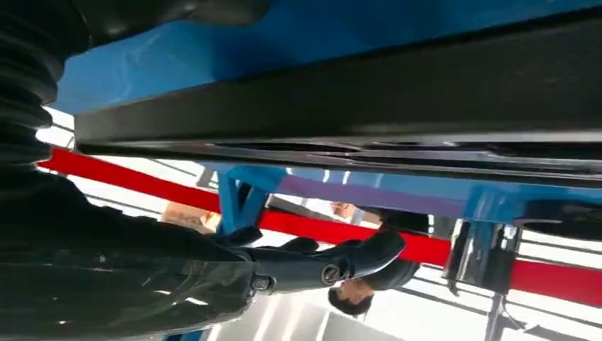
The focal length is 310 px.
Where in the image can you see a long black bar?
[354, 106]

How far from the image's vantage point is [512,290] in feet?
1.328

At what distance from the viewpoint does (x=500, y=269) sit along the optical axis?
16.19 inches

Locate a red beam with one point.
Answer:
[439, 250]
